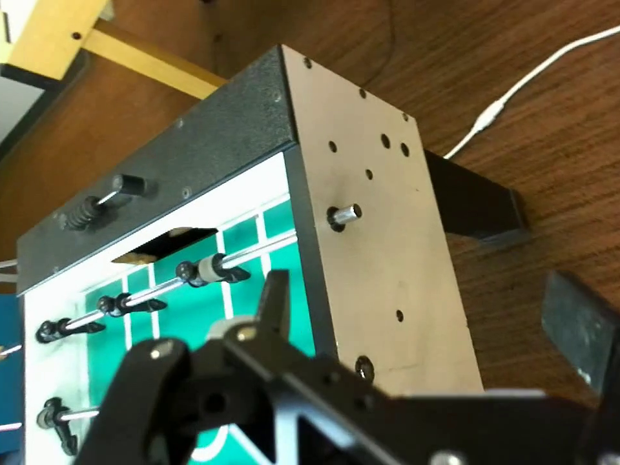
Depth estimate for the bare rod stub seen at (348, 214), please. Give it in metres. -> 0.454
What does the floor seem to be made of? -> The floor seems to be made of brown wood, or something with a wood-grain look.
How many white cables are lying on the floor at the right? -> There is one white cable on the floor at the right.
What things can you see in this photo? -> I can see part of a foosball table with black player figures on metal rods, a white cable, a wooden-looking floor, some yellowish wooden bars and a dark gripper in front.
